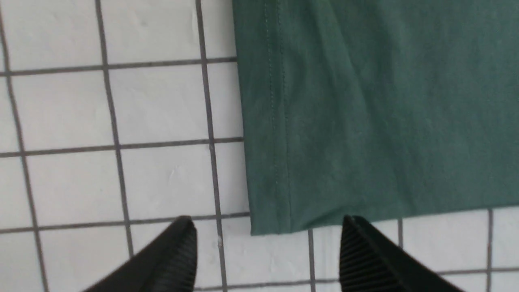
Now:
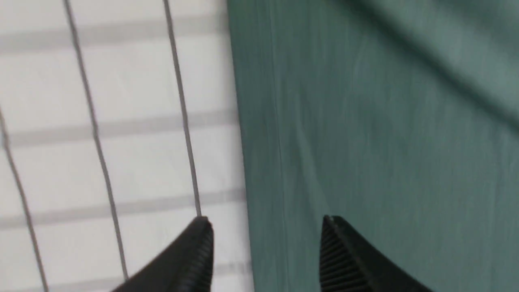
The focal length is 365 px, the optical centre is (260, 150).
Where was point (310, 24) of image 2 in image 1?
out of view
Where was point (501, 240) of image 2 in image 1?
out of view
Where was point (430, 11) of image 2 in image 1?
out of view
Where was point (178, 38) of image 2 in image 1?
out of view
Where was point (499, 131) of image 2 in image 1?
out of view
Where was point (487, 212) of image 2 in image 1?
out of view
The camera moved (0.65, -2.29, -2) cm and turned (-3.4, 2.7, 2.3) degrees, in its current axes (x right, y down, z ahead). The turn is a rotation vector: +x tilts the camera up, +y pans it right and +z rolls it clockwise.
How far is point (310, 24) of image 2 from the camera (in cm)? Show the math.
Match in image 1: out of view, so can't triangulate
Depth ≈ 18.7 cm
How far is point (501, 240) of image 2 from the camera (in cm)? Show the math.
Match in image 1: out of view, so can't triangulate
Depth ≈ 23.1 cm
